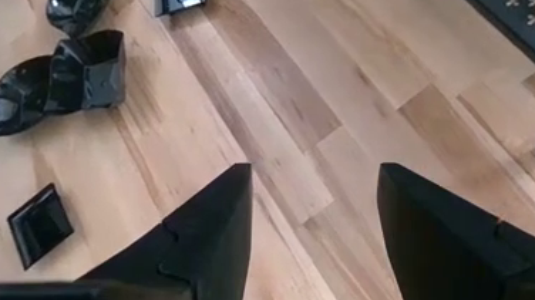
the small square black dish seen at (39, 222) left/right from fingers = 25.1cm left
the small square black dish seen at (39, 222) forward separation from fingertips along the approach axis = 29.1cm
